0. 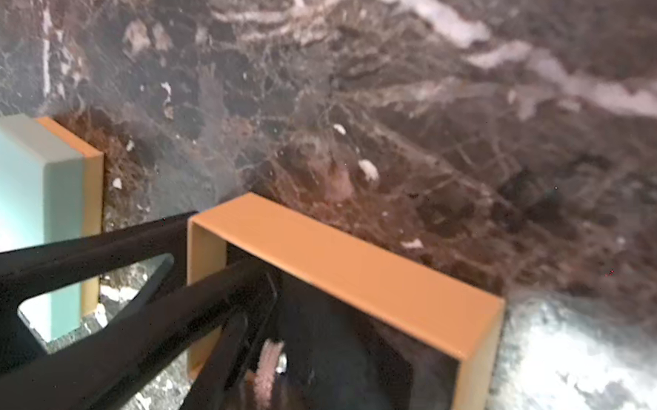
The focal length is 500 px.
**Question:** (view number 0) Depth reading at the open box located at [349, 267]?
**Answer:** ~4.9 in.

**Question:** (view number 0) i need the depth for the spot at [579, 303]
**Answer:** ~4.4 in.

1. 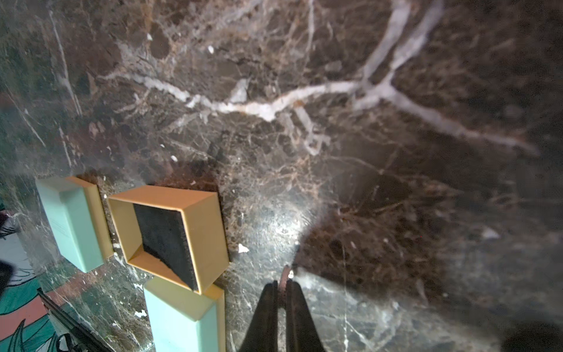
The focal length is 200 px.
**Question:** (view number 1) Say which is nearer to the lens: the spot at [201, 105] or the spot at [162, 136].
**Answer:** The spot at [201, 105].

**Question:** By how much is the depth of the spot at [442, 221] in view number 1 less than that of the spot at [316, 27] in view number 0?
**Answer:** 2.2 in.

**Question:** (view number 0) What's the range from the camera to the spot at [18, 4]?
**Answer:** ~8.3 in.

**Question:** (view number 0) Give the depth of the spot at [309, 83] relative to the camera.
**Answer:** ~5.2 in.

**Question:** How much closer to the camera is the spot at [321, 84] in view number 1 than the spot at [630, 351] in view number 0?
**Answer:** 1.3 in.

